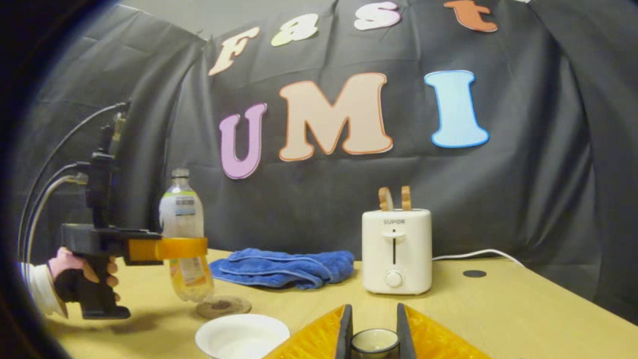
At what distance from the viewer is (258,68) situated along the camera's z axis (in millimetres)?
973

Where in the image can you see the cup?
[241, 338]

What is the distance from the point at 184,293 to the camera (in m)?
0.23

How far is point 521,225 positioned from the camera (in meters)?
0.47

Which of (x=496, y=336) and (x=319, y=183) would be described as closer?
(x=496, y=336)

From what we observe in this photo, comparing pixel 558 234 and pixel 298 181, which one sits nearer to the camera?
pixel 558 234

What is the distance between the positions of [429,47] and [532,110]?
439 millimetres

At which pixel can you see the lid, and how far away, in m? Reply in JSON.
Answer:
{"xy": [374, 344], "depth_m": 0.094}

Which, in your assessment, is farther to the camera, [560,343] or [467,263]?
[467,263]

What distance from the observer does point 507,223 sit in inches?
19.36

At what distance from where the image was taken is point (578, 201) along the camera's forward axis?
35.9cm

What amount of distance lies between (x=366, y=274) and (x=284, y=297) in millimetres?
165

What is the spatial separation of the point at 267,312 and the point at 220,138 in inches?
33.65

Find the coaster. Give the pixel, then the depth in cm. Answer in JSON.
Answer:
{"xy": [223, 306], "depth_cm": 34.0}

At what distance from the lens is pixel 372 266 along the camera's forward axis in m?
0.40

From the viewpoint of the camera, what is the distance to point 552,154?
421 millimetres

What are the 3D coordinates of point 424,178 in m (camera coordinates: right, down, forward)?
(0.302, -0.008, 0.654)

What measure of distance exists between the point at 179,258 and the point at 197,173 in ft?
2.85

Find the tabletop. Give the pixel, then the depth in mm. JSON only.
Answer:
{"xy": [558, 341], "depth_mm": 105}

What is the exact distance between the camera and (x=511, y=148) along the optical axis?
1.642 feet

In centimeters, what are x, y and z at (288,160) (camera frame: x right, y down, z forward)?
(-10.6, -7.6, 83.1)
